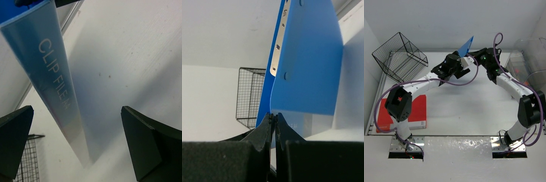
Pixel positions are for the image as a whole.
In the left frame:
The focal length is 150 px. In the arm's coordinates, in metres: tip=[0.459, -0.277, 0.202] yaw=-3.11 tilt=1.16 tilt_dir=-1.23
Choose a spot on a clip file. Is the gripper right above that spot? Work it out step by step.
Clip file: pixel (55, 87)
Where the gripper would land: (132, 114)
Error right in the image ~ 0.005 m, ignoring height (the point only appears left of the landing spot because of the viewpoint)
Error up in the image ~ 0.016 m
Image right, in the arm's axes = (cos(yaw), sin(yaw)) = (cos(-3.11), sin(-3.11)) = (-1.000, -0.032)
Image up, in the arm's axes = (-sin(yaw), cos(yaw)) = (0.032, -1.000)
Move = error right * image right + error up * image up = 0.005 * (-1.000, -0.032) + 0.016 * (0.032, -1.000) = (-0.004, -0.016) m
New position = tip + move = (0.459, -0.277) + (-0.004, -0.016) = (0.455, -0.293) m
Distance to move = sqrt((-0.004)**2 + (-0.016)**2) = 0.016 m
Lined up (within 0.02 m)? 0.016 < 0.02, so yes
